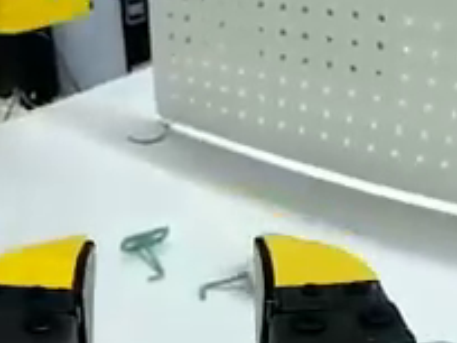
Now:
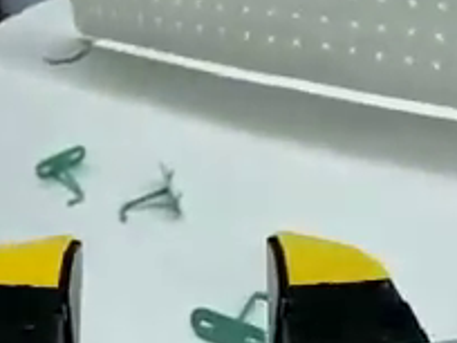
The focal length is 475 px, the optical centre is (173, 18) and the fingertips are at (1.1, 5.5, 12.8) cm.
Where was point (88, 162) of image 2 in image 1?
[169, 241]
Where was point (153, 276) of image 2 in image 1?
out of view
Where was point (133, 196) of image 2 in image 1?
[213, 277]
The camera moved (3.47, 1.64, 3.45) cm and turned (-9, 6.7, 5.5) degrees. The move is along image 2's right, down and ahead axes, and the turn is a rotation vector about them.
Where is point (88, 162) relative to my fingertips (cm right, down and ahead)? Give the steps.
In image 1: (169, 241)
Lens distortion: too large to triangulate
Depth ~ 37.6 cm
Right of the camera ~ -7.0 cm
Down from the camera ~ 12.0 cm
Offset = (right, down, depth) - fingertips = (-7.0, 12.0, 37.6) - (1.1, 5.5, 12.8) = (-8.1, 6.5, 24.8) cm
Between the fingers? no
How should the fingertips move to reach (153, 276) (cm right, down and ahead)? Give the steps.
In image 1: out of view, so can't triangulate
Depth ~ 25.9 cm
Right of the camera ~ -1.2 cm
Down from the camera ~ 15.8 cm
Offset = (right, down, depth) - fingertips = (-1.2, 15.8, 25.9) - (1.1, 5.5, 12.8) = (-2.3, 10.3, 13.1) cm
Between the fingers? no
